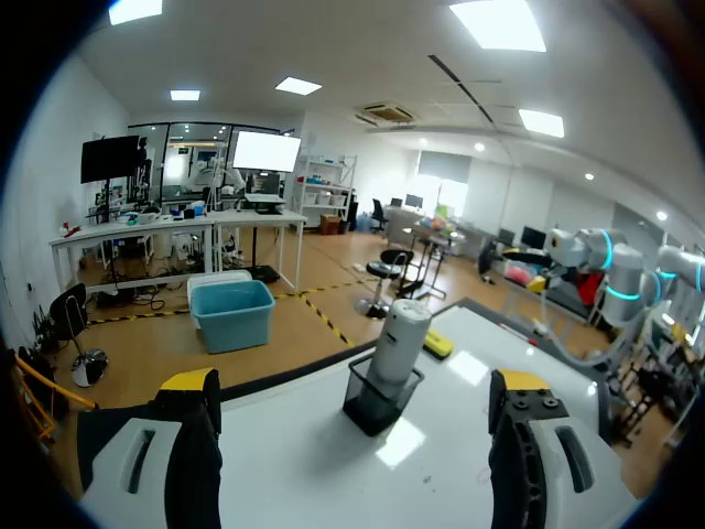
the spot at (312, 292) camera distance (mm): 2291
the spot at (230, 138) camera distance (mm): 4163
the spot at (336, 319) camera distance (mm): 1950
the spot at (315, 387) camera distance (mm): 347
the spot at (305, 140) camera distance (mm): 4185
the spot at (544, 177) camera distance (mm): 3141
